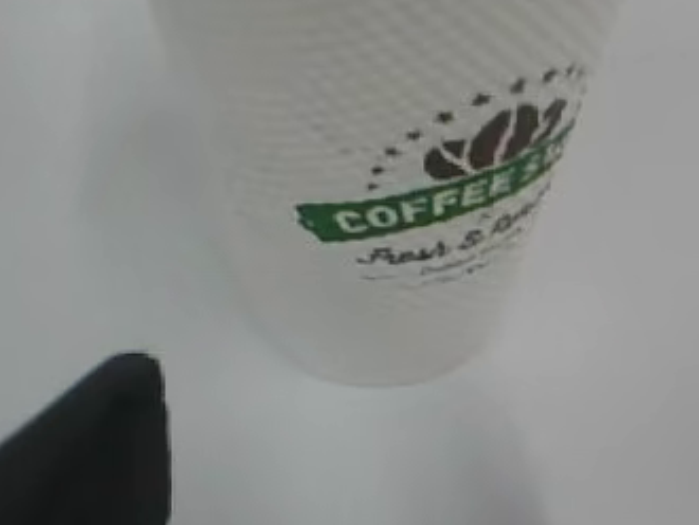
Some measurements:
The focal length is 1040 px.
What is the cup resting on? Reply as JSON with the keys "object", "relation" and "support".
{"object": "cup", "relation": "on", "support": "white surface"}
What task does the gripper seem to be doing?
Reaching for a paper cup
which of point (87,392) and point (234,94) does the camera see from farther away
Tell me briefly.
Point (234,94), by depth.
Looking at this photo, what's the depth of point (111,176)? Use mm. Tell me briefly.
Roughly 261 millimetres from the viewpoint.
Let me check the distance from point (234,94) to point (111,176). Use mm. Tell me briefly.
Roughly 116 millimetres in a straight line.
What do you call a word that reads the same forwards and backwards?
A palindrome
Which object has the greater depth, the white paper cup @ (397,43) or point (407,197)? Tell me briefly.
My answer is point (407,197).
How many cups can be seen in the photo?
One cup
